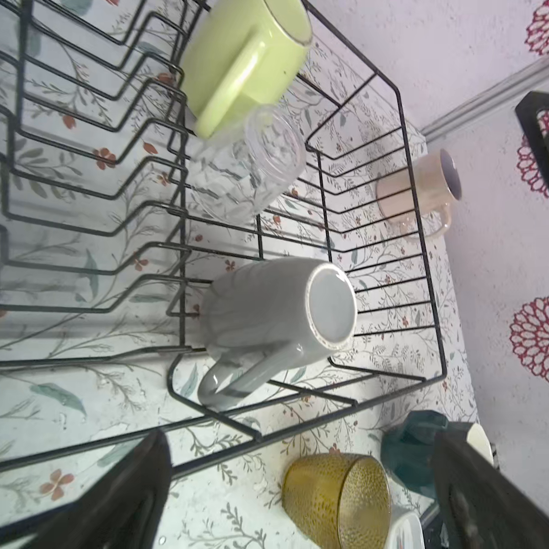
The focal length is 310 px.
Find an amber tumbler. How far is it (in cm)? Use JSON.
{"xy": [336, 490], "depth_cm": 23.5}
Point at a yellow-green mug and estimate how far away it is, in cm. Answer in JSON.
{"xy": [247, 48], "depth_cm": 21.6}
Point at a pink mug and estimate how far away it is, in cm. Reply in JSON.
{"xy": [436, 176], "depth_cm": 46.3}
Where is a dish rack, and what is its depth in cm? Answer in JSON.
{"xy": [0, 138], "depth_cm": 19.2}
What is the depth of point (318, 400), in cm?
33.6
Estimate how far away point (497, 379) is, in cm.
71.3
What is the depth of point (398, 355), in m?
0.460
